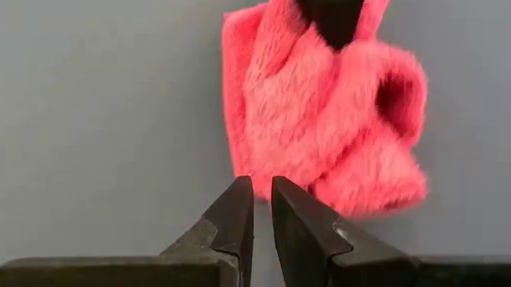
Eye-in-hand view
- How should I move, left or right, to get my gripper in line with the towel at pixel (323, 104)?
= right
- How much more forward travel do the fingers need to be level with the towel, in centimeters? Just the number.
= 3.4
- Which direction along the image's vertical axis must the gripper shift to point at the towel?
= up
